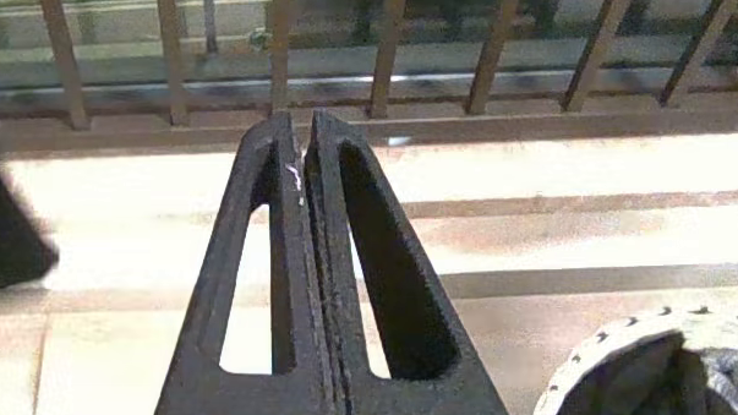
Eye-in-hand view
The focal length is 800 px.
Input: What's the distance from my viewpoint to the spot at (x=91, y=212), in cm? Leave out the unit.
Output: 96.1
Input: If I'm looking through this camera, how far away is the spot at (x=81, y=262), in cm? Leave out the unit.
Output: 108.2
Input: Estimate depth: the spot at (x=438, y=200). (in cm) Leave out the unit.
Output: 103.0
Input: Between the spot at (x=688, y=130) and the spot at (x=596, y=216), how far is it, in cm? Leave out the unit.
Output: 15.8
Input: is the spot at (x=566, y=145) further away than 60 centimeters from cam
Output: Yep.
Input: Calculate the distance from the spot at (x=438, y=200) to the spot at (x=81, y=262). (in cm) Leave out the unit.
Output: 49.7
Input: How far is the spot at (x=509, y=80) from me, looking through this camera, in cm? Leave out the unit.
Output: 105.6
Input: The spot at (x=596, y=216) — depth, in cm? Leave out the unit.
Output: 116.0
